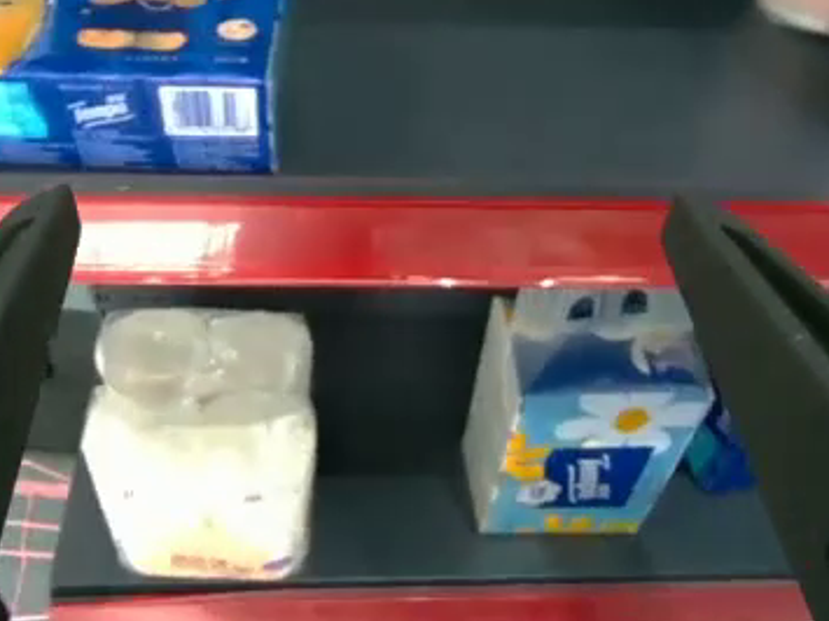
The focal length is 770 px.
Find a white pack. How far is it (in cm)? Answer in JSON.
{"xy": [197, 437], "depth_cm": 54.9}
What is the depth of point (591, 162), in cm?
35.6
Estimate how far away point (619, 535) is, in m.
0.675
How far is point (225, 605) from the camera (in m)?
0.657
